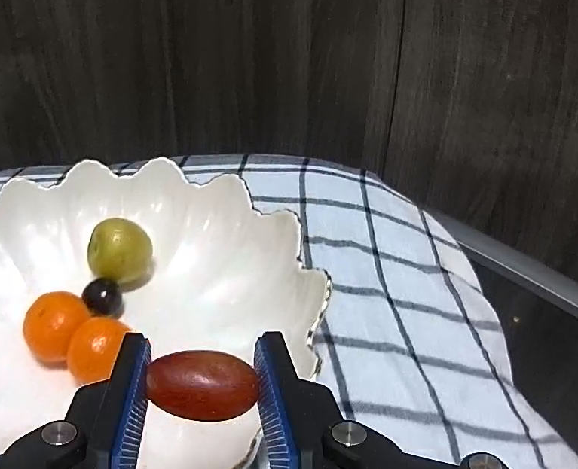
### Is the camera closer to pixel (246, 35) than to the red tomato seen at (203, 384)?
no

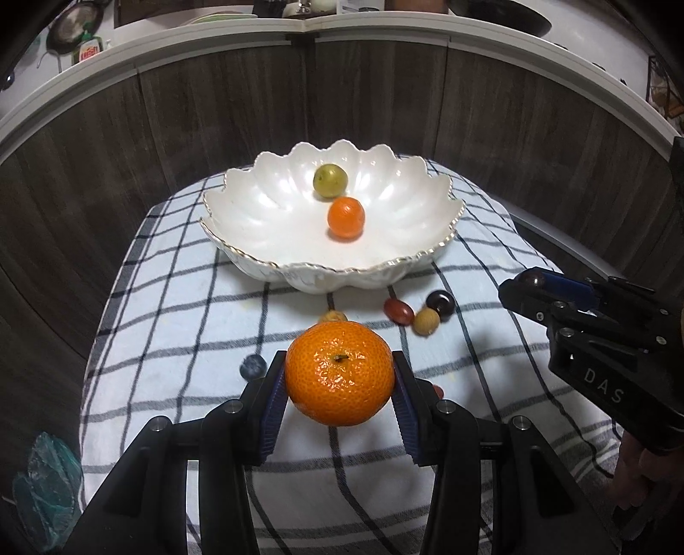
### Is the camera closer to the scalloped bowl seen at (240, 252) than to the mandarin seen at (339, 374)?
no

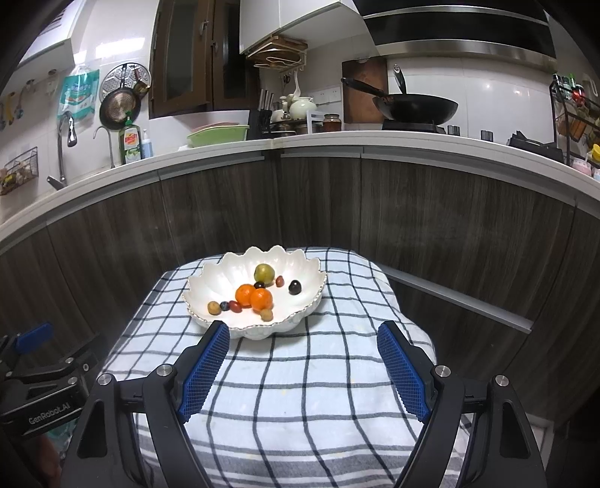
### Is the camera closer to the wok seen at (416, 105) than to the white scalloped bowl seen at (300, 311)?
no

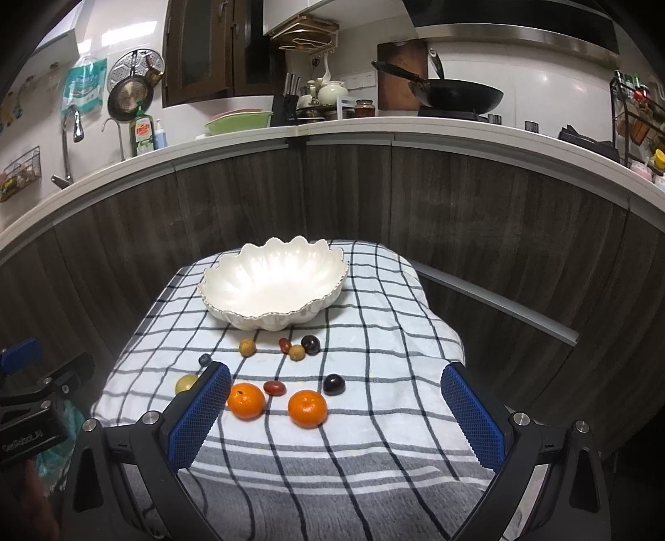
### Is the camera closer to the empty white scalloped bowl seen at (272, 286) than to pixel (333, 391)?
no

